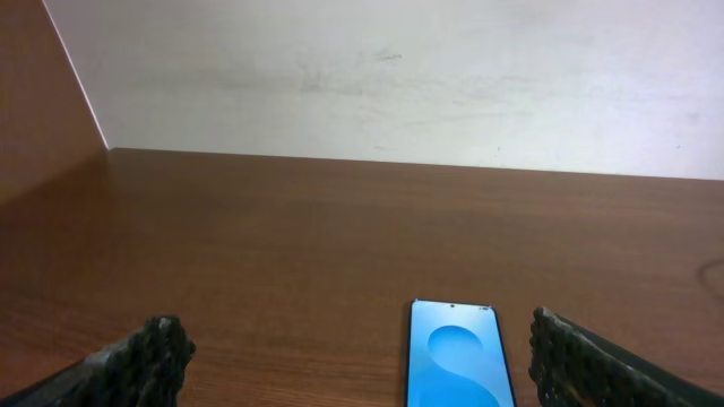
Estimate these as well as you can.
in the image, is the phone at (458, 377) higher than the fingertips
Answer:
no
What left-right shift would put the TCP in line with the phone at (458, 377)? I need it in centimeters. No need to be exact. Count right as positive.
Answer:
7
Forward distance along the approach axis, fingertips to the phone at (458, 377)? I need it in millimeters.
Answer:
115
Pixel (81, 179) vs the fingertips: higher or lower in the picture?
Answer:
higher
